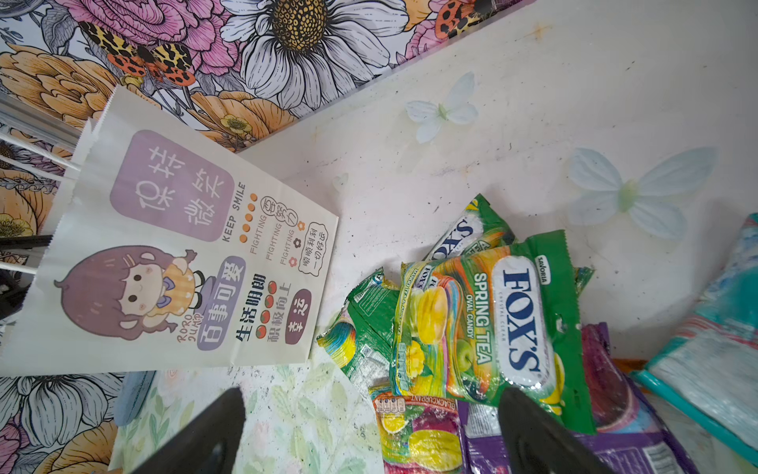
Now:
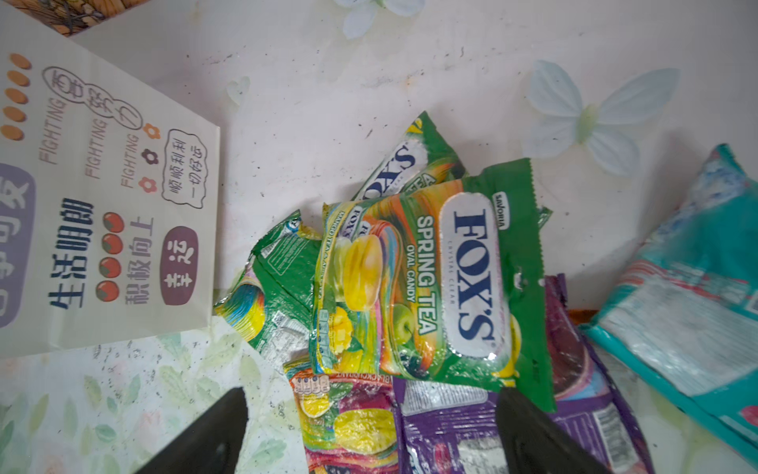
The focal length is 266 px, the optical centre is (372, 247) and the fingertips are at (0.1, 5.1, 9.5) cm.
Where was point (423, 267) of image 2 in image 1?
[479, 312]
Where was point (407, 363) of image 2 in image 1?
[468, 387]
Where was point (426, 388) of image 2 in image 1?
[487, 415]
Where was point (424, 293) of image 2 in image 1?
[481, 332]
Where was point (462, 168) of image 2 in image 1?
[512, 235]
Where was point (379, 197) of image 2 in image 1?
[444, 258]
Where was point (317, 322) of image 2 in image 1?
[396, 353]
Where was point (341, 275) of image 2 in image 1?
[416, 316]
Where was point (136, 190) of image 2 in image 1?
[286, 265]
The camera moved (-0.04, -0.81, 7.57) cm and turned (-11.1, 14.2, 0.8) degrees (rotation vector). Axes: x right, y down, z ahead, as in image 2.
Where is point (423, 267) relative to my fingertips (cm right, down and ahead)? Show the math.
In image 1: (479, 312)
Lens distortion: small
Without the rotation = (479, 312) rotated by (11.1, -14.2, -0.8) degrees = (407, 256)
Shift in x = 407 - 423 = -16 px
Pixels from centre = 407 - 372 = 35 px
Depth = (focal length * move right - pixels from centre * move ahead) / shift = (266 * (-0.04) - 35 * 7.57) / (-16) = (-10.64 - 264.95) / (-16) = -275.59 / (-16) = 17.2 cm
Right of the camera = (x - centre x) * depth / focal length = (423 - 372) * 17.2 / 266 = 3.3 cm
Down from the camera = (y - centre y) * depth / focal length = (267 - 247) * 17.2 / 266 = 1.3 cm
Offset = (right, down, depth) - fingertips = (3.3, 1.3, 17.2) - (0.1, 5.1, 9.5) = (3.2, -3.8, 7.7) cm
Between the fingers? no
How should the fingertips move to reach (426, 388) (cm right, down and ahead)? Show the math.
In image 1: (487, 415)
Lens distortion: small
Without the rotation = (487, 415) rotated by (11.1, -14.2, -0.8) degrees = (410, 341)
Shift in y = 341 - 388 = -47 px
Pixels from centre = 341 - 247 = 94 px
Depth = (focal length * move down - pixels from centre * move ahead) / shift = (266 * (-0.81) - 94 * 7.57) / (-47) = (-215.46 - 711.58) / (-47) = -927.04 / (-47) = 19.7 cm
Right of the camera ~ 4.0 cm
Down from the camera ~ 9.7 cm
Offset = (right, down, depth) - fingertips = (4.0, 9.7, 19.7) - (0.1, 5.1, 9.5) = (3.9, 4.6, 10.2) cm
Between the fingers? no
